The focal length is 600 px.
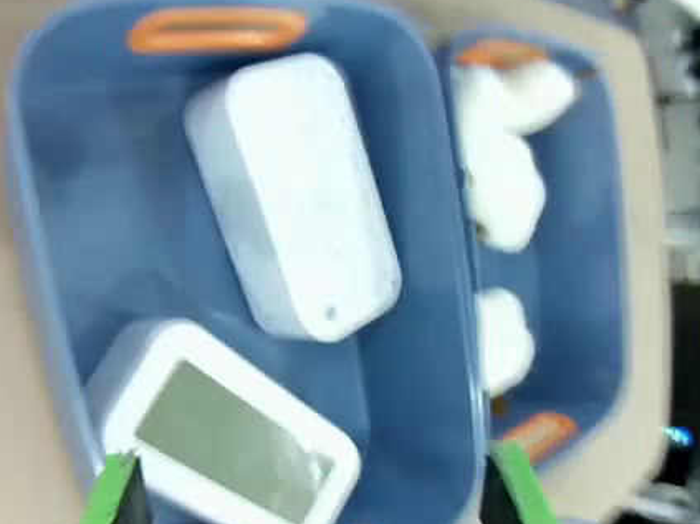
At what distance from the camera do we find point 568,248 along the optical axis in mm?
468

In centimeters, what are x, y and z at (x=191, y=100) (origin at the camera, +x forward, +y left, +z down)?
(29.3, 8.0, -8.4)

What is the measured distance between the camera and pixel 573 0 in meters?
2.330

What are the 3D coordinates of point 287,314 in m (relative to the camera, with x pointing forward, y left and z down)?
(0.288, 0.030, 0.025)

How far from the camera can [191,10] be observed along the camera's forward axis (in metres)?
0.218

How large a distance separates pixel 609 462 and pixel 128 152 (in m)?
0.627

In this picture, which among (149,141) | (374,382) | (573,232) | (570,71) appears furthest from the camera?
(573,232)

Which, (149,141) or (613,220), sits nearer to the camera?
(149,141)

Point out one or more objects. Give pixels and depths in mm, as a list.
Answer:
- basket [62,228]: 260 mm
- screen-up clock [227,440]: 258 mm

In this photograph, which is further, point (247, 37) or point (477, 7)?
point (477, 7)

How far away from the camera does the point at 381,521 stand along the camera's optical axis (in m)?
0.327

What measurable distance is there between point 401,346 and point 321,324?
2.93 inches

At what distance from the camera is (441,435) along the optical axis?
33.6 cm

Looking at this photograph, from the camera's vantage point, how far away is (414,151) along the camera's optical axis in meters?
0.309

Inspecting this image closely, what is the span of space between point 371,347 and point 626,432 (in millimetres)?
476

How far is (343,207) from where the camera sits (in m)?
0.294

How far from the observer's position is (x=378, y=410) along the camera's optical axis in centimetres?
37.3

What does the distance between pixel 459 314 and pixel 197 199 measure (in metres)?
0.149
